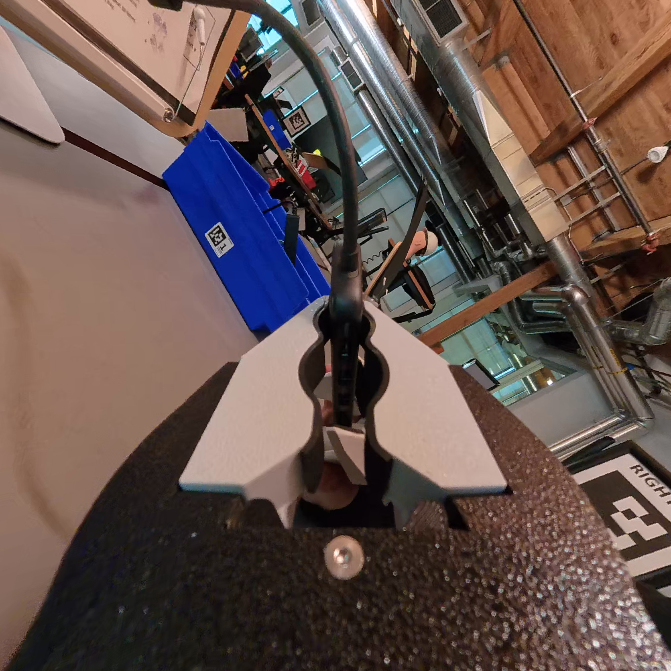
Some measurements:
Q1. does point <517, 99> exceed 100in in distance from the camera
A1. Yes.

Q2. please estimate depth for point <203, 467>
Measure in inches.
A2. 2.7in from the camera.

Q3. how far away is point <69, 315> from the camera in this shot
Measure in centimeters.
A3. It's 22.5cm away.

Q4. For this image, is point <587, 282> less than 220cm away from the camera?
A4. No.

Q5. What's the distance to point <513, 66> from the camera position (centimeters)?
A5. About 363.3cm from the camera.

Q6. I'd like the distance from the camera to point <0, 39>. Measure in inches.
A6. Somewhere near 12.5in.

